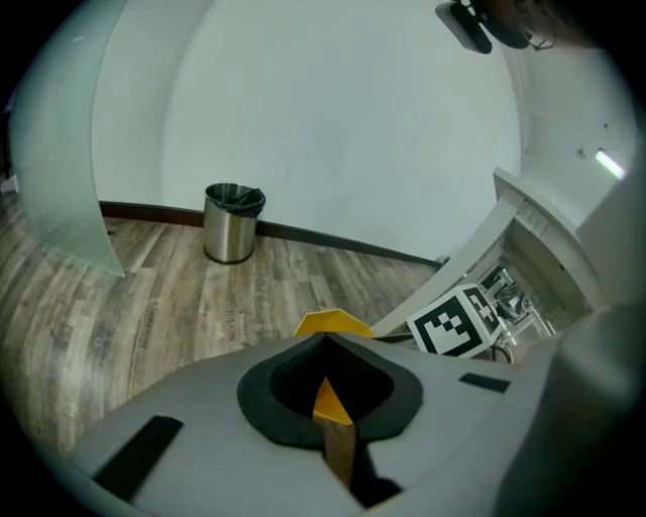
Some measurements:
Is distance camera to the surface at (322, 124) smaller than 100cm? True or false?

True

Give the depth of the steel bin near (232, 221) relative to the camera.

51.8cm, roughly.

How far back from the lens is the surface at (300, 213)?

About 89.1cm from the camera.

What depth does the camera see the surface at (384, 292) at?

The camera is 102.5cm from the surface at (384, 292).

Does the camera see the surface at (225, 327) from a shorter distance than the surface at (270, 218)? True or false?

True

